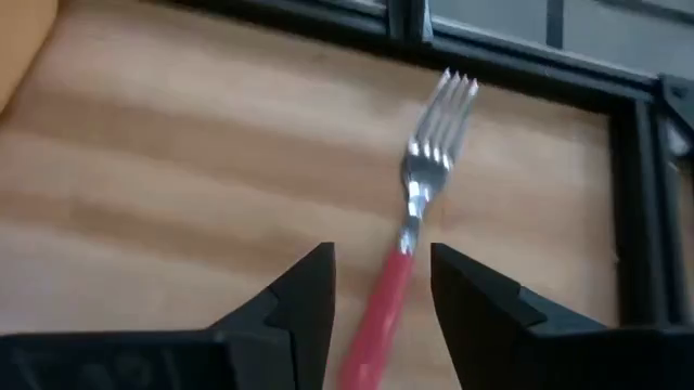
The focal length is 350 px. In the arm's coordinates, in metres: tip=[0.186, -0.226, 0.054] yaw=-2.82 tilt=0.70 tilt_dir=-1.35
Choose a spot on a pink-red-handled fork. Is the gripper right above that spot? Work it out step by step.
Pink-red-handled fork: at (392, 289)
Going straight down, the gripper lands at: (363, 279)
Error right in the picture ≈ 0.013 m
Error up in the picture ≈ -0.005 m
Picture right, in the arm's axes = (cos(yaw), sin(yaw)) = (cos(-2.82), sin(-2.82)) = (-0.949, -0.316)
Picture up, in the arm's axes = (-sin(yaw), cos(yaw)) = (0.316, -0.949)
Move = error right × picture right + error up × picture up = 0.013 × (-0.949, -0.316) + (-0.005) × (0.316, -0.949) = (-0.014, 0.001) m
Goal = tip + move = (0.186, -0.226) + (-0.014, 0.001) = (0.172, -0.225) m
Length of the move = √((-0.014)² + 0.001²) = 0.014 m
Lined up (within 0.02 m)? 0.014 < 0.02, so yes
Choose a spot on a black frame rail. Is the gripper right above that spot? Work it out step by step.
Black frame rail: at (521, 55)
Going straight down, the gripper lands at: (363, 279)
Error right in the picture ≈ 0.095 m
Error up in the picture ≈ 0.130 m
Picture right, in the arm's axes = (cos(yaw), sin(yaw)) = (cos(-2.82), sin(-2.82)) = (-0.949, -0.316)
Picture up, in the arm's axes = (-sin(yaw), cos(yaw)) = (0.316, -0.949)
Move = error right × picture right + error up × picture up = 0.095 × (-0.949, -0.316) + 0.130 × (0.316, -0.949) = (-0.049, -0.153) m
Goal = tip + move = (0.186, -0.226) + (-0.049, -0.153) = (0.137, -0.379) m
Length of the move = √((-0.049)² + (-0.153)²) = 0.161 m
Lined up (within 0.02 m)? 0.161 ≥ 0.02, so no
